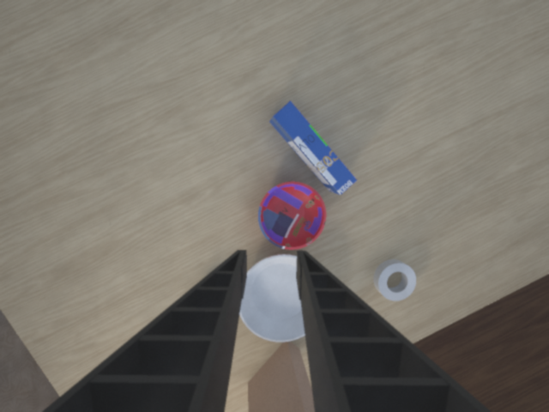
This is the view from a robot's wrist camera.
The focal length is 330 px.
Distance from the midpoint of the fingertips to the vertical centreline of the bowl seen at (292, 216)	0.06 meters
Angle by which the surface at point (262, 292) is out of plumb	90 deg
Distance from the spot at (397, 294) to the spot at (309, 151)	0.25 meters
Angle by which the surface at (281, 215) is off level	0 deg
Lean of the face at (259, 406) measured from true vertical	0 deg
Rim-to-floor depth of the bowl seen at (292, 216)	0.03 meters
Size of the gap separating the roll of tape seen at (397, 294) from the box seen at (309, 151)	0.14 meters
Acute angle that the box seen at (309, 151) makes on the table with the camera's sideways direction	48 deg
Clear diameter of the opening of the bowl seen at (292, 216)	0.09 meters
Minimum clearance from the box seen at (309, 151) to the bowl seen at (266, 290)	0.10 meters
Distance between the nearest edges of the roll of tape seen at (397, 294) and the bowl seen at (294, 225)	0.11 meters
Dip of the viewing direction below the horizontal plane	80 deg
